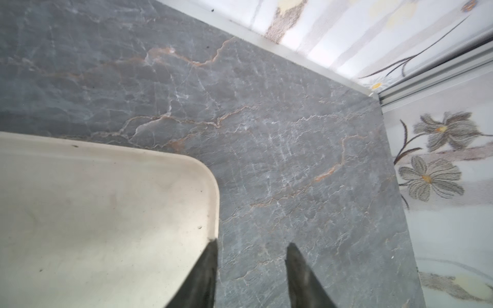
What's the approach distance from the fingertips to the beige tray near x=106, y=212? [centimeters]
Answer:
approx. 3.0 cm
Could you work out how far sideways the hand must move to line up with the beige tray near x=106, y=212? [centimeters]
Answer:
left: 10.1 cm
